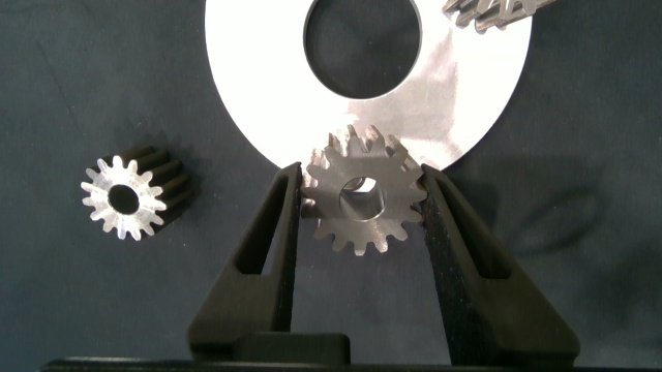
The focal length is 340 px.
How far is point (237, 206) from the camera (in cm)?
17.7
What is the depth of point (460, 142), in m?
0.15
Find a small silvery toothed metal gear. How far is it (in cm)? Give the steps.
Position in the image: (139, 190)
Edges: (126, 152), (147, 233)
Apparent span = sqrt((147 - 126)^2 + (233 - 152)^2) = 84 px
True span: about 3.9 cm
Distance = focal length * true span / apparent span = 340 * 3.9 / 84 = 15.8 cm
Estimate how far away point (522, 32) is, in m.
0.14
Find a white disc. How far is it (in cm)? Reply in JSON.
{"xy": [440, 110], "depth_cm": 15.0}
